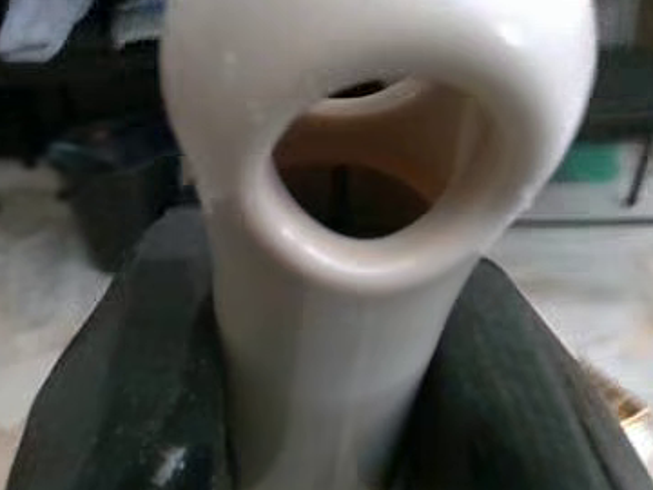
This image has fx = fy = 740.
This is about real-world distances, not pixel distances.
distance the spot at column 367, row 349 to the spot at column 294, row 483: 0.022 metres
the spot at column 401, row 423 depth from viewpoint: 0.076 metres
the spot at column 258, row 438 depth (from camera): 0.074 metres
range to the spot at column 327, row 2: 0.063 metres
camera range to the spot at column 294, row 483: 0.078 metres
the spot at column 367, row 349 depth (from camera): 0.063 metres
